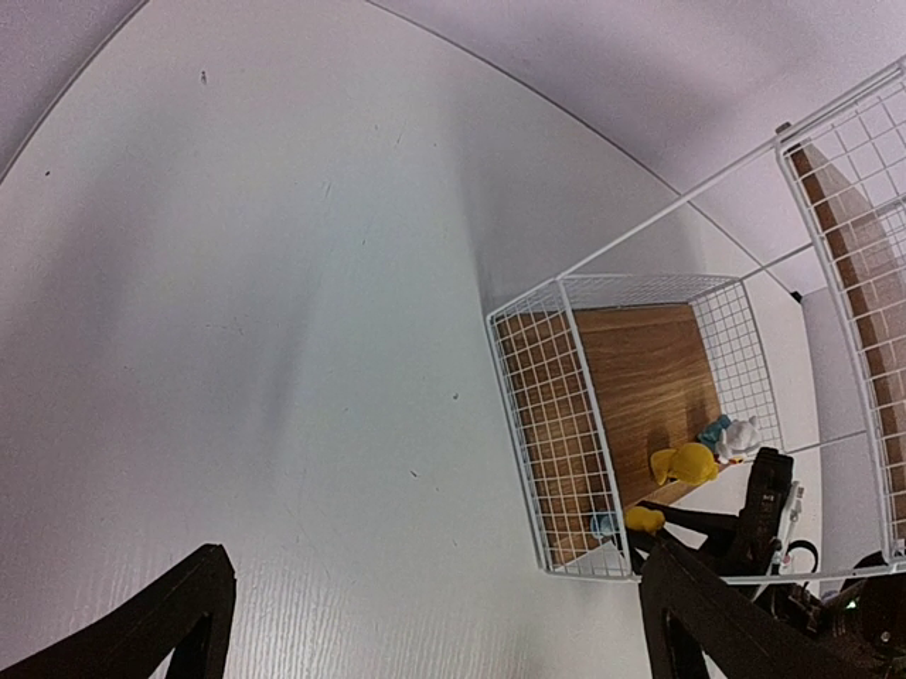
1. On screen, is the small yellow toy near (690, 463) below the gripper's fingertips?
no
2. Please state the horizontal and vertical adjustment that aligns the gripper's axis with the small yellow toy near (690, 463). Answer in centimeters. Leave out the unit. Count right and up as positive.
[21.0, -16.4]
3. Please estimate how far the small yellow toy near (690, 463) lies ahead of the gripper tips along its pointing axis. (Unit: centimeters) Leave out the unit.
21.5
